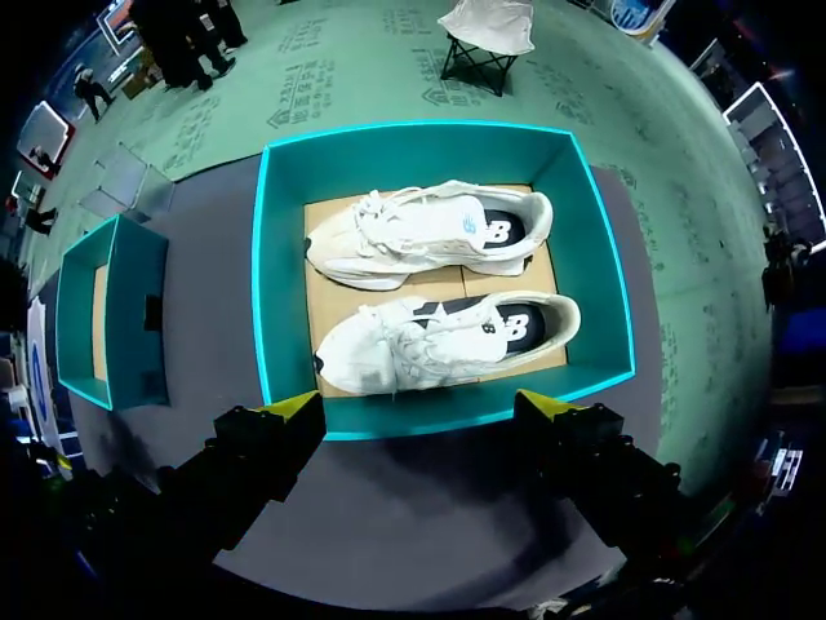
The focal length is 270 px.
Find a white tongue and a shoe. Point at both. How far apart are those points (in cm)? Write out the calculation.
White tongue: at (457, 216), depth ≈ 27.9 cm
Shoe: at (411, 342), depth ≈ 26.5 cm
Difference in the image plane ≈ 13.9 cm
Depth difference = 27.9 - 26.5 = 1.4 cm
Distance = √(difference in the image plane² + depth difference²) = √(13.9² + 1.4²) = 14.0 cm
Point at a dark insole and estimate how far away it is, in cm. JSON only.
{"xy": [506, 229], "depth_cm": 32.6}
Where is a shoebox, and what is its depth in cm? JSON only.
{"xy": [311, 168], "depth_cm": 28.7}
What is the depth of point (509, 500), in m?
0.320
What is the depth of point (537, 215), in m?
0.277
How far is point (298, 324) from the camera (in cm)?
30.2
